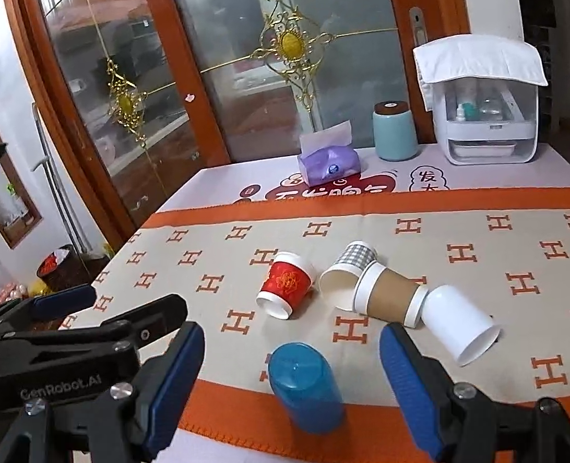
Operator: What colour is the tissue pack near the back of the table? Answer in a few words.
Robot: Purple
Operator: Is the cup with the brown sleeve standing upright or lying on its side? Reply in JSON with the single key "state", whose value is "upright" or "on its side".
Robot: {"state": "on its side"}
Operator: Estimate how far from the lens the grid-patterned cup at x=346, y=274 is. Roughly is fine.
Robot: 39 cm
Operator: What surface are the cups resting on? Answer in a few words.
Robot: A table with a patterned tablecloth
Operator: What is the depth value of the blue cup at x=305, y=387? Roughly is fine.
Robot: 25 cm
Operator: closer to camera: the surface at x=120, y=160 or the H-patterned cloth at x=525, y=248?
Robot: The H-patterned cloth at x=525, y=248
